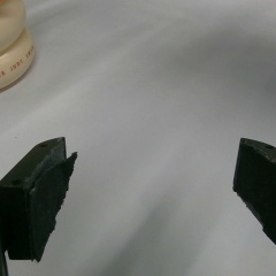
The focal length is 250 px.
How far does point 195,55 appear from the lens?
0.917 ft

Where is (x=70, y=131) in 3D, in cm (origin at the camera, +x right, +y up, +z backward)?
(-5.5, 0.5, -20.3)

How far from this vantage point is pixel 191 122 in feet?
0.727

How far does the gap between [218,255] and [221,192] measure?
1.75 inches

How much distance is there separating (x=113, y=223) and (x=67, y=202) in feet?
0.113

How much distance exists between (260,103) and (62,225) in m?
0.209

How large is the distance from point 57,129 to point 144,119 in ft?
0.241

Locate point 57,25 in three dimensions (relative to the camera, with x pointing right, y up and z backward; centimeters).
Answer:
(-9.5, 13.2, -28.9)

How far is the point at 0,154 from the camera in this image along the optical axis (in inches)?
7.27

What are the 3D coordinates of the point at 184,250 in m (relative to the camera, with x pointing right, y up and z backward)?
(0.029, -0.071, -0.158)

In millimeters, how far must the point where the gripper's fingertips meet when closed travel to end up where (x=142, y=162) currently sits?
80

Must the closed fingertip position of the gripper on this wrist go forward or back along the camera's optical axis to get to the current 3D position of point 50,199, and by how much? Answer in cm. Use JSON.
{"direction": "back", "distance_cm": 3.1}

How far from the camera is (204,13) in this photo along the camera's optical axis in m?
0.337

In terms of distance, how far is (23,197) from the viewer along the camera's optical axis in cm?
6.7

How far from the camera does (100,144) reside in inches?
7.84

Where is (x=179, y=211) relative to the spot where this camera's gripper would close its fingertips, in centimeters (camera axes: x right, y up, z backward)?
(2.3, -4.4, -5.9)

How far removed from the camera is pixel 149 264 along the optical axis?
151 millimetres

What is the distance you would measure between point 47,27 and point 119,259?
0.259 meters

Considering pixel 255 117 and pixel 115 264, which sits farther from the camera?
pixel 255 117

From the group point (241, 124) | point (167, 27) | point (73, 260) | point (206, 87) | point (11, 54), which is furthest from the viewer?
point (167, 27)

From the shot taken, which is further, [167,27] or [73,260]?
[167,27]

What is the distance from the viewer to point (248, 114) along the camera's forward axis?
0.771 ft

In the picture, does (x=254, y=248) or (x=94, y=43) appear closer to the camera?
(x=254, y=248)

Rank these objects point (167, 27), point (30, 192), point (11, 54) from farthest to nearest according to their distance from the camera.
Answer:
point (167, 27), point (11, 54), point (30, 192)

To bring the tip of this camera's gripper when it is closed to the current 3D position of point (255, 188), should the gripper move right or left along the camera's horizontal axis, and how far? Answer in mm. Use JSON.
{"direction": "right", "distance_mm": 35}

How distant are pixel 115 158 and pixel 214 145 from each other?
8.3 cm

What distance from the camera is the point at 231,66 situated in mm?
275
